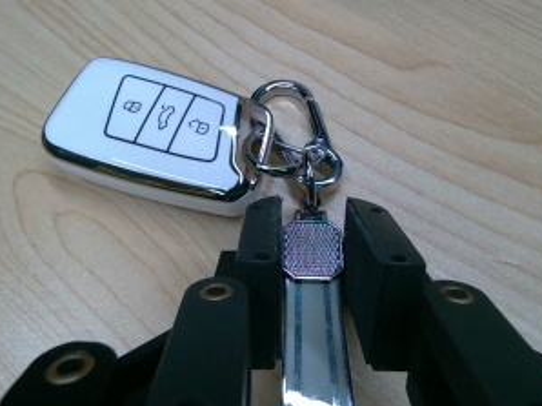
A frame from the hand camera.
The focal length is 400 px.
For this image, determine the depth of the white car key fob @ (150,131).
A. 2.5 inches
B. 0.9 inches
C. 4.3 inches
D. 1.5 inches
C

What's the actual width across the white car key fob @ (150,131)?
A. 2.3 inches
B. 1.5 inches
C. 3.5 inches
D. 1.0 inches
B

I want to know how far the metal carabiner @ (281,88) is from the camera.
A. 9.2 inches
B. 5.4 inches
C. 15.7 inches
B

